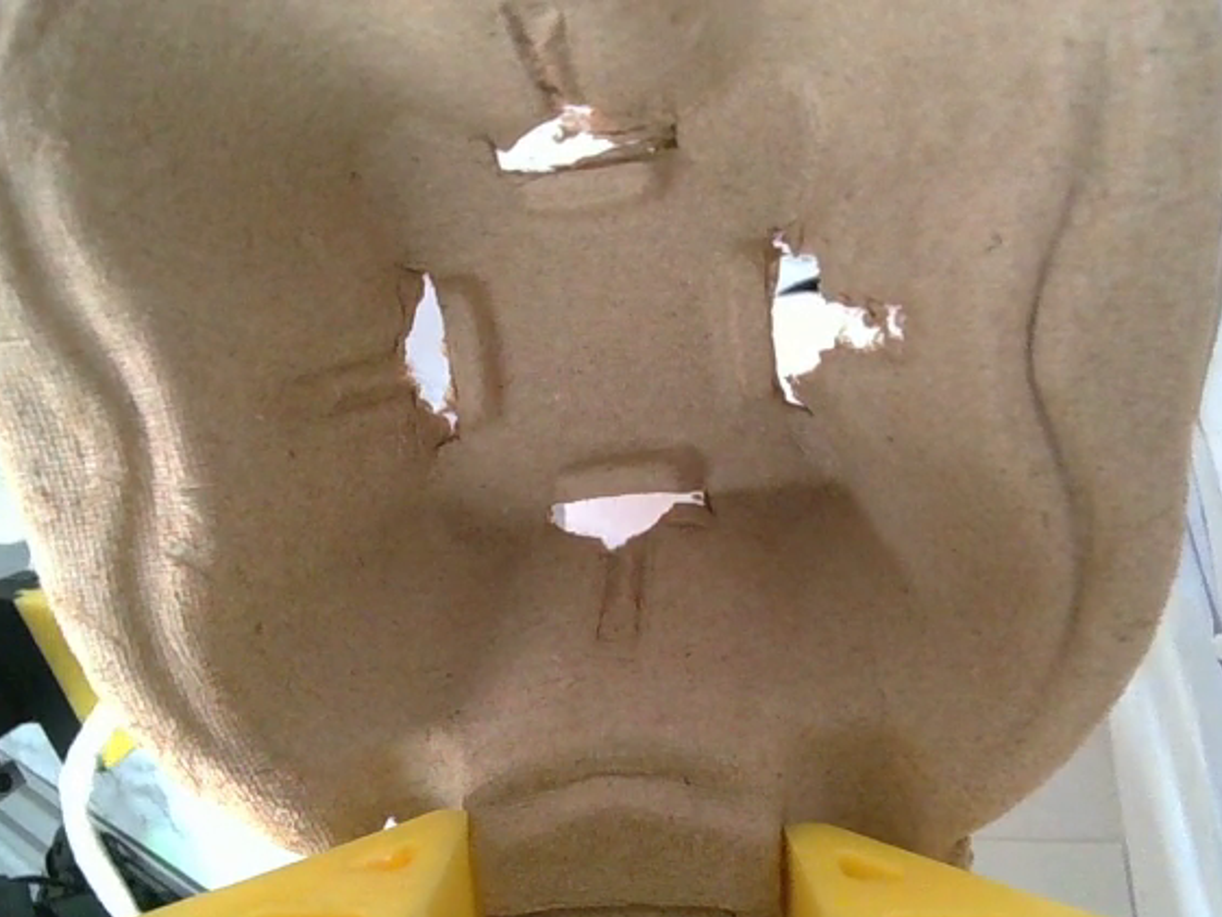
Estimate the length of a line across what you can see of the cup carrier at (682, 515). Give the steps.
Physical span: about 10.2 cm
Edge pixels: (27, 515), (1181, 515)
Apparent span = 1181 - 27 = 1154 px
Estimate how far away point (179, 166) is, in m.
0.080
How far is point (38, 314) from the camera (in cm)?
7.3
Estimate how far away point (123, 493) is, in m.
0.079
